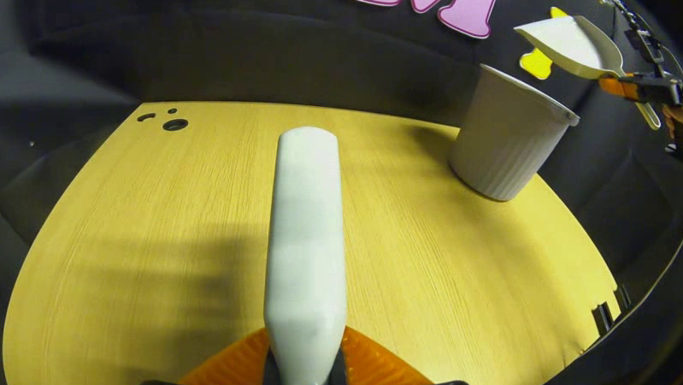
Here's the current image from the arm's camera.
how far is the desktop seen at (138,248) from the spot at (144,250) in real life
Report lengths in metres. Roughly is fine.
Approx. 0.01 metres.

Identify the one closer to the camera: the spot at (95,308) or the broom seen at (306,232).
The broom seen at (306,232).

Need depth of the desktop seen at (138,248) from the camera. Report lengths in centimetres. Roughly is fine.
Approx. 26 centimetres.

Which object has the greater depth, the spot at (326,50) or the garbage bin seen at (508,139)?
The spot at (326,50).

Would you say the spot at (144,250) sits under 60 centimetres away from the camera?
Yep.

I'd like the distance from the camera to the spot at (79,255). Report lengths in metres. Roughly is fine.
Approx. 0.22 metres.

